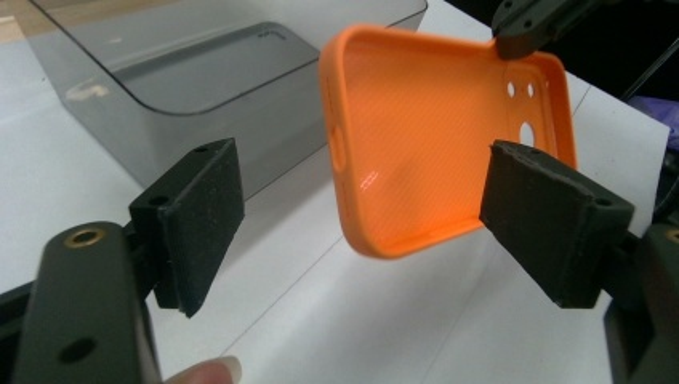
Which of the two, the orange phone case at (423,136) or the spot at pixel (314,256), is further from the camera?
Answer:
The spot at pixel (314,256)
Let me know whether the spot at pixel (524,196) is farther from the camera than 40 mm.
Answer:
Yes
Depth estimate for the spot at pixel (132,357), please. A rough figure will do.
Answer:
5 cm
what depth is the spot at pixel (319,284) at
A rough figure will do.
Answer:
22 cm
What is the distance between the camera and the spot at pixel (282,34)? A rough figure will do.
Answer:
37 cm
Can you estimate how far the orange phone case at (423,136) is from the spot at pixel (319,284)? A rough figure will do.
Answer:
12 cm
